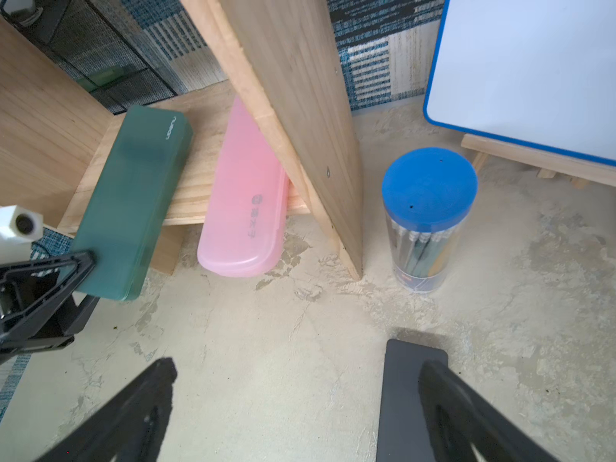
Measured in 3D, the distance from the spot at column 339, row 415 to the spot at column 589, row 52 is 45 cm.
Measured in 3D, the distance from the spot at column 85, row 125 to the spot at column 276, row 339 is 43 cm.
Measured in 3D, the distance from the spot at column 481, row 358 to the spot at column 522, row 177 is 25 cm.
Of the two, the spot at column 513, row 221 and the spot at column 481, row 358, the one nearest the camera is the spot at column 481, row 358.
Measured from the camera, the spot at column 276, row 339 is 41 cm away.
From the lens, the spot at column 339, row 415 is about 34 cm away.
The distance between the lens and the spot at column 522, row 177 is 39 cm.
